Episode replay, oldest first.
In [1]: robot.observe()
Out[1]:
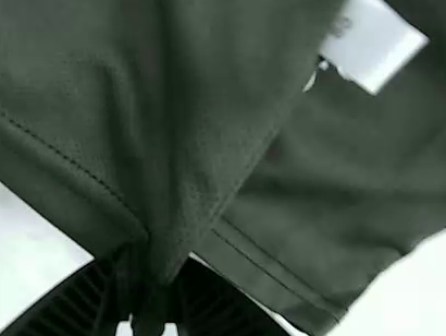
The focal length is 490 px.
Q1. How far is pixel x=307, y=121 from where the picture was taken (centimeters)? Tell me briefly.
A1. The depth is 17.6 centimetres.

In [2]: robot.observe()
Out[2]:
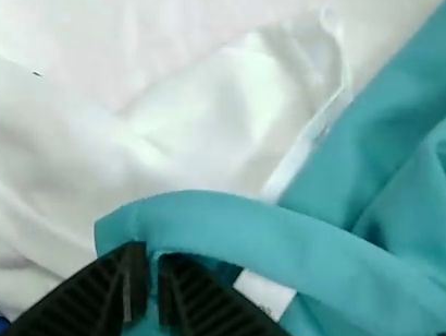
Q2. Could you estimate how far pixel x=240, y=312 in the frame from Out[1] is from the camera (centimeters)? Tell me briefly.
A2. 10.4 centimetres, roughly.

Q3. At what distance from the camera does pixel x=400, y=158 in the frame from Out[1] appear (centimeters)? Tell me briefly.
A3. Around 18.5 centimetres.

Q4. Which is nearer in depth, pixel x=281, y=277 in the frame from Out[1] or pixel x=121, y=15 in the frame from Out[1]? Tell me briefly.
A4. Pretty sure it's pixel x=121, y=15 in the frame from Out[1].

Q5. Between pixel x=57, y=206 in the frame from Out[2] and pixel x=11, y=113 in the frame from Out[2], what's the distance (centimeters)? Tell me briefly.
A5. I'd say 3.7 centimetres.

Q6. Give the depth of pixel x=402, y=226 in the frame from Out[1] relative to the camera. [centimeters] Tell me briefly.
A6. About 19.3 centimetres.

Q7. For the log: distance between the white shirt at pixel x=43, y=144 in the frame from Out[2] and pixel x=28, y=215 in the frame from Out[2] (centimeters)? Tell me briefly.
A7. It's about 2.8 centimetres.

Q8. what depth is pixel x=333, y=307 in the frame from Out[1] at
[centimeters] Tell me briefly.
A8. Somewhere near 19.9 centimetres.

